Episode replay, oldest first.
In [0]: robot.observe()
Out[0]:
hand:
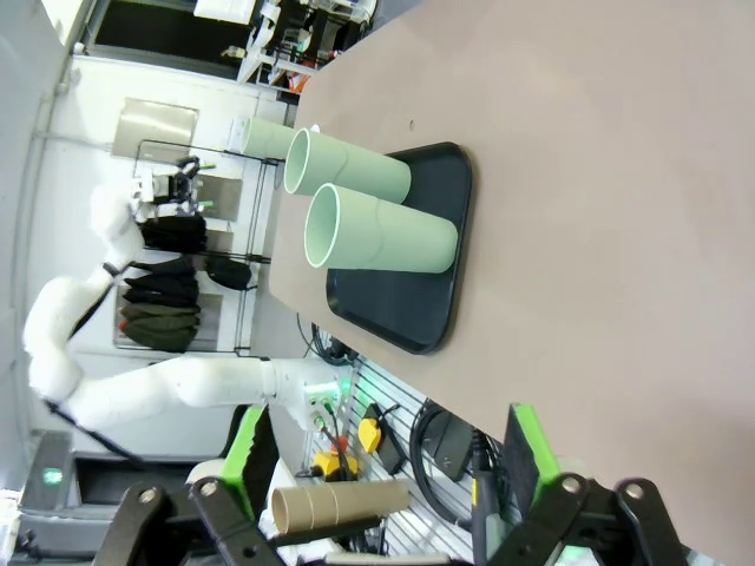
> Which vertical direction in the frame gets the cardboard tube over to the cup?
Up.
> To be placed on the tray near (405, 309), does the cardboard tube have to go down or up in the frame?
Up.
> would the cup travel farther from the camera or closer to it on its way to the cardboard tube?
Farther.
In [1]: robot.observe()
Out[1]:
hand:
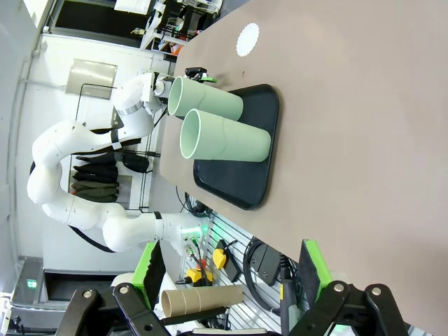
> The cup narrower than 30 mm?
No.
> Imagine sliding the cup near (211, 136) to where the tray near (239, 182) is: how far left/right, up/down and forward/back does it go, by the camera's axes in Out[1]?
Right by 54 mm, down by 78 mm, forward by 164 mm.
